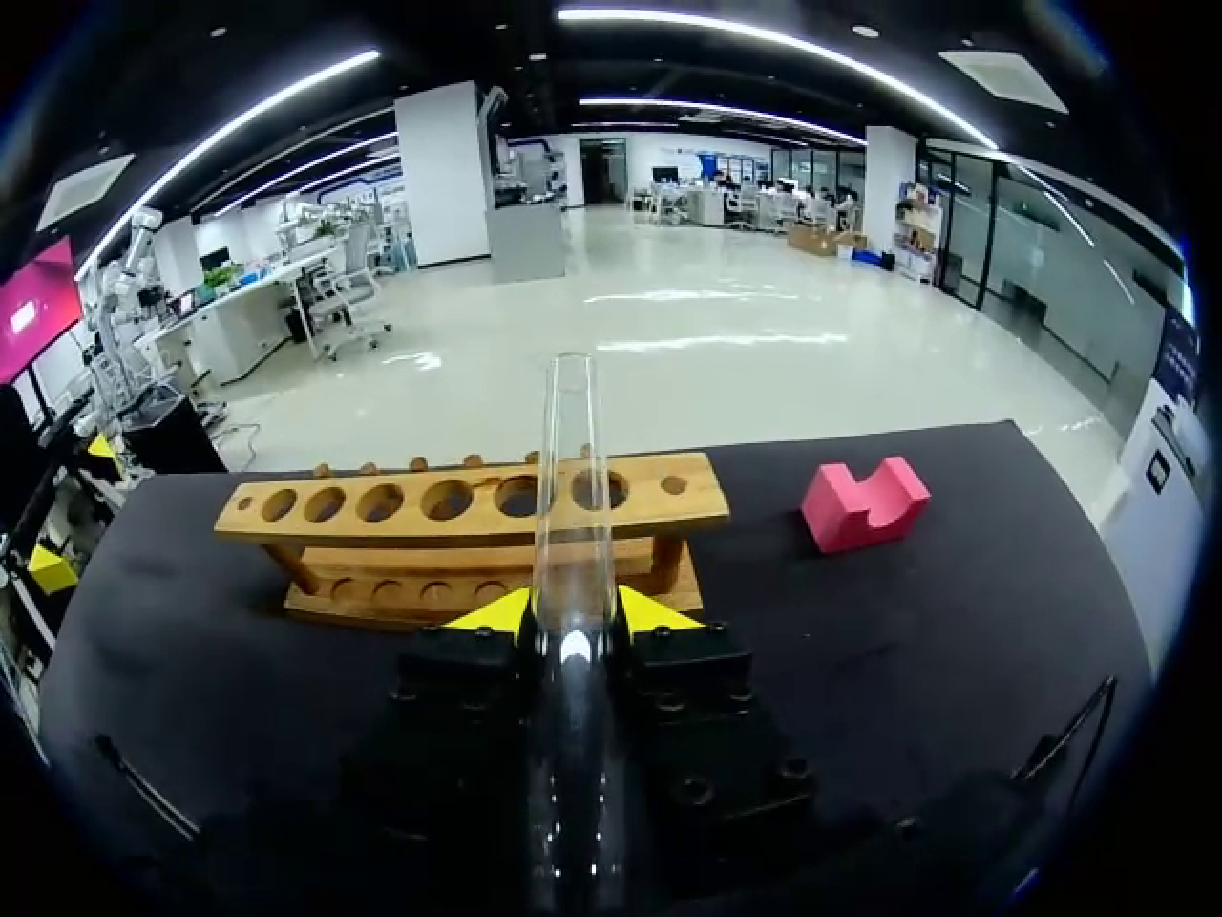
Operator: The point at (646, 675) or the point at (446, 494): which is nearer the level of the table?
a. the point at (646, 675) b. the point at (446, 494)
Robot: b
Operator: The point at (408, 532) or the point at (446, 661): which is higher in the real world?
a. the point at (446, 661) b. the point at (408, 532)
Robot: a
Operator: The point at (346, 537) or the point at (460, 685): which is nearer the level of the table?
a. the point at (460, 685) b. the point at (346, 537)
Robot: b
